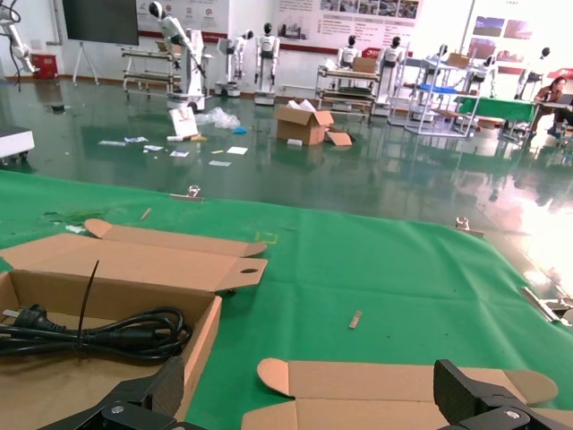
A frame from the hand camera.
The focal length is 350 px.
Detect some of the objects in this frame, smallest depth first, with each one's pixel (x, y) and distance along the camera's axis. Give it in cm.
open cardboard box: [327, 395]; 33.7 cm
black power cable: [158, 334]; 36.3 cm
open cardboard box: [140, 270]; 43.4 cm
open cardboard box: [309, 127]; 416.7 cm
clear plastic bag: [218, 116]; 489.7 cm
white humanoid robot: [534, 73]; 489.8 cm
white humanoid robot: [191, 93]; 531.1 cm
white humanoid robot: [388, 59]; 542.5 cm
white humanoid robot: [346, 56]; 585.8 cm
black display screen: [98, 21]; 595.4 cm
red box: [47, 66]; 599.1 cm
white humanoid robot: [268, 45]; 606.9 cm
metal cart: [363, 105]; 608.5 cm
white humanoid robot: [234, 51]; 621.7 cm

